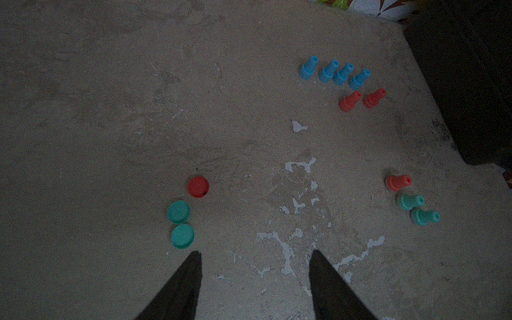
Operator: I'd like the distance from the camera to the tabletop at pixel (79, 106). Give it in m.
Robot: 0.241 m.
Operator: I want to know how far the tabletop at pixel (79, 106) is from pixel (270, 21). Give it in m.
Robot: 0.366 m.
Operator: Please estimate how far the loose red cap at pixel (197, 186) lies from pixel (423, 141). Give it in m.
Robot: 0.480 m.
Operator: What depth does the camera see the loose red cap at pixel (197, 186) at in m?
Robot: 0.247 m.
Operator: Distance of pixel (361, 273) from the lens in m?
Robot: 0.279 m.
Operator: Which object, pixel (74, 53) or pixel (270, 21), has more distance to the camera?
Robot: Pixel (270, 21).
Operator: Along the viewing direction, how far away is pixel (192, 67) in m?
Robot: 0.304 m.
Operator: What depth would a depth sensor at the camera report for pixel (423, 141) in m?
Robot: 0.411 m.
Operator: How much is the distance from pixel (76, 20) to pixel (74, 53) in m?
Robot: 0.059 m.
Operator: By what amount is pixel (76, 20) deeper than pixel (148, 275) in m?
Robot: 0.065 m.
